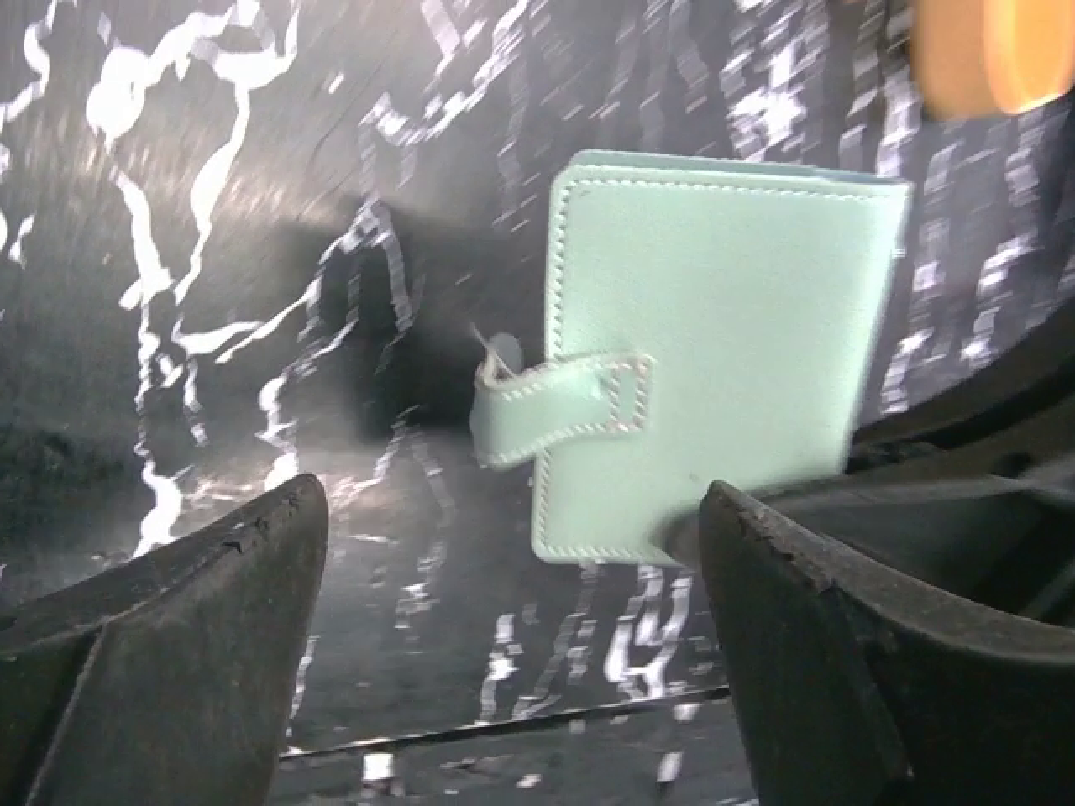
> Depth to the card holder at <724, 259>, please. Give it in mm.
155
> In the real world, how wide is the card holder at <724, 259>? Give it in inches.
3.1
